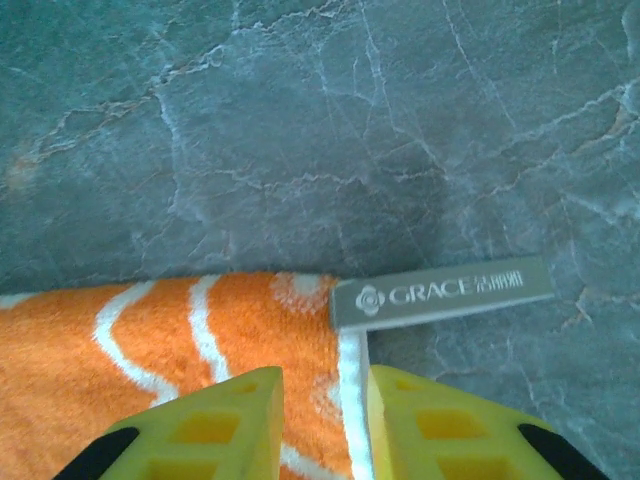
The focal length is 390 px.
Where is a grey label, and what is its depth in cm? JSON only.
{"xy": [445, 292], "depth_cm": 11.6}
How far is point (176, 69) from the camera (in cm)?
12.7
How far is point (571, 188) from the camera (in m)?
0.11
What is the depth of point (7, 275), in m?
0.15
